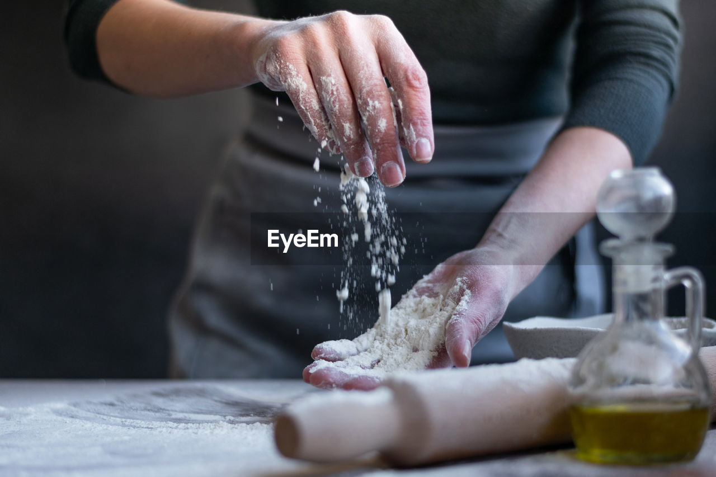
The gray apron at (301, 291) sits 78 centimeters from the camera.
